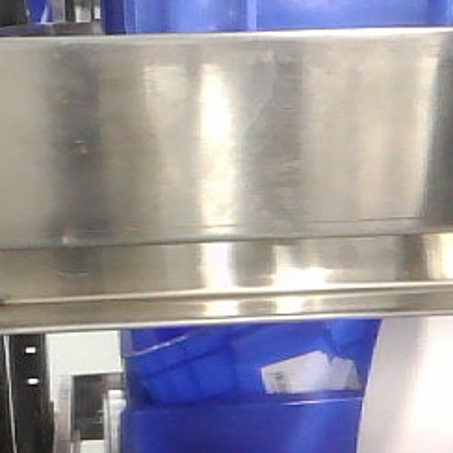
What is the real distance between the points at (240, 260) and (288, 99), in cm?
7.0
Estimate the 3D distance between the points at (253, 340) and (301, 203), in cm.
64.3
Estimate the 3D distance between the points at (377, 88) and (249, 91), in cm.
4.3
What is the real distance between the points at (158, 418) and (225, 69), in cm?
66.1
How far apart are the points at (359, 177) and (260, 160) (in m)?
0.034
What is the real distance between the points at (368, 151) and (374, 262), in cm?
5.7
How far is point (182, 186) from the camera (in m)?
0.307
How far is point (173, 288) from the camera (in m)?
0.349
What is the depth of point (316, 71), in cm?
30.0
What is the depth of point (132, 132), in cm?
30.2
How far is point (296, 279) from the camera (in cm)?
34.9
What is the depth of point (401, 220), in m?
0.314
